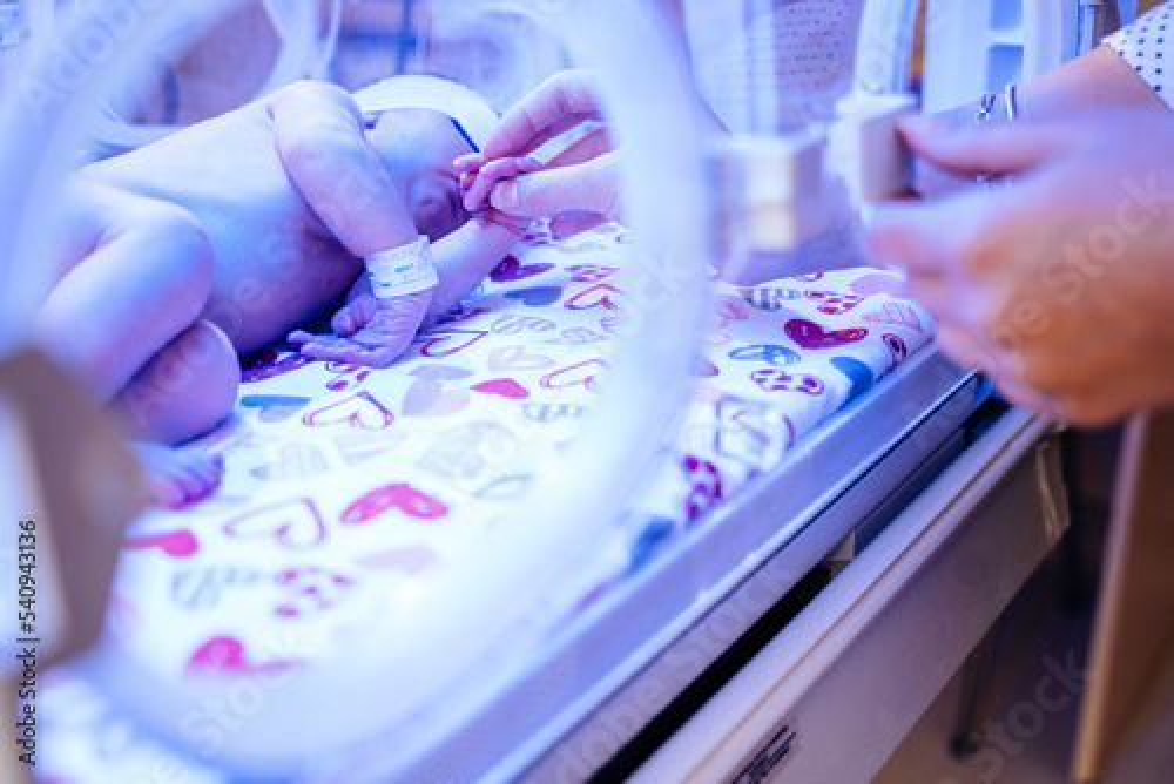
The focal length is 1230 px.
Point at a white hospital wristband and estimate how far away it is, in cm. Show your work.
Pixel: (402, 271)
Endpoints: (372, 280), (430, 261)
Size in pixels = √((430 − 372)² + (280 − 261)²) = 61 px
True size ≈ 3.8 cm
Depth = focal length × true size / size in pixels = 1230 × 3.8 / 61 = 76.6 cm
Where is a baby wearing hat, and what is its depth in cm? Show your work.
Pixel: (266, 252)
Endpoints: (64, 365), (496, 116)
Size in pixels = √((496 − 64)² + (365 − 116)²) = 499 px
True size ≈ 29.8 cm
Depth = focal length × true size / size in pixels = 1230 × 29.8 / 499 = 73.5 cm
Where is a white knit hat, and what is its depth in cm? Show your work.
Pixel: (433, 99)
Endpoints: (355, 92), (498, 118)
Size in pixels = √((498 − 355)² + (118 − 92)²) = 145 px
True size ≈ 10.8 cm
Depth = focal length × true size / size in pixels = 1230 × 10.8 / 145 = 91.6 cm
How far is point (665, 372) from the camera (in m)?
0.561
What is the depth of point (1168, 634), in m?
0.647
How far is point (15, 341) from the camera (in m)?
0.431
